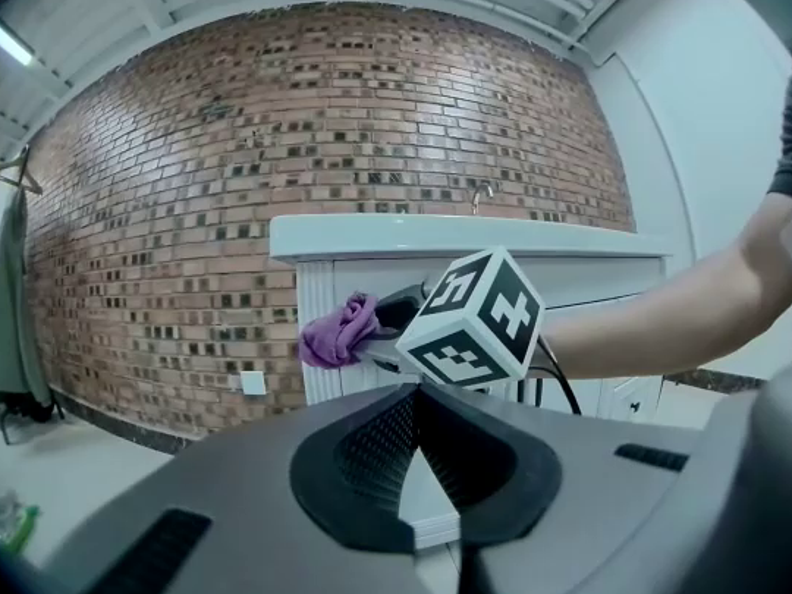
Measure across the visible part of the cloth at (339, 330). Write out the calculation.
Real span: about 5.6 cm
Edge pixels: (329, 314), (357, 358)
Apparent span = sqrt((357 - 329)^2 + (358 - 314)^2) = 52 px
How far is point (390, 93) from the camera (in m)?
0.796
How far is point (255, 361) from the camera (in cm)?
65.1
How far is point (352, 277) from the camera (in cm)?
29.1
